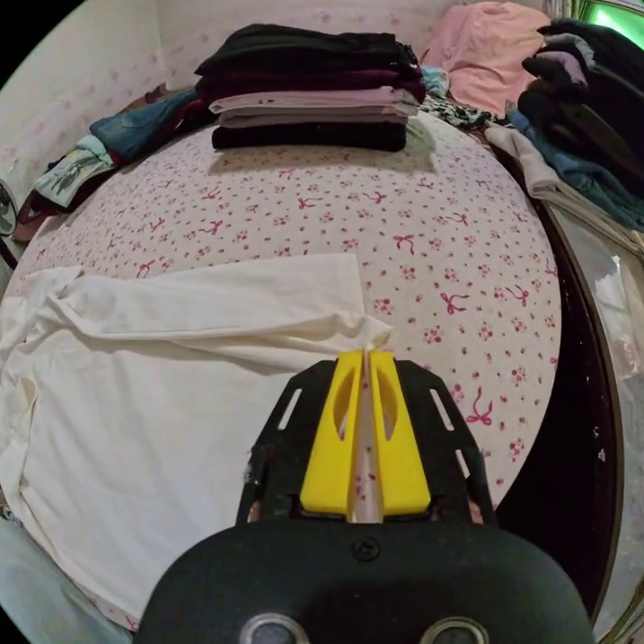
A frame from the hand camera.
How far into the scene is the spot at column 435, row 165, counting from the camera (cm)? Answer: 34.1 centimeters
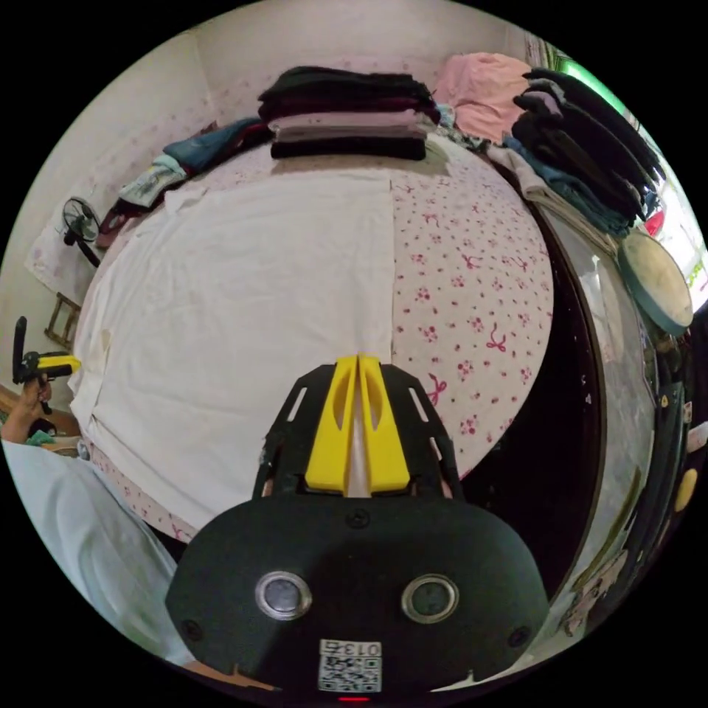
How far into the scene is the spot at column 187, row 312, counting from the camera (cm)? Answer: 19.6 centimeters
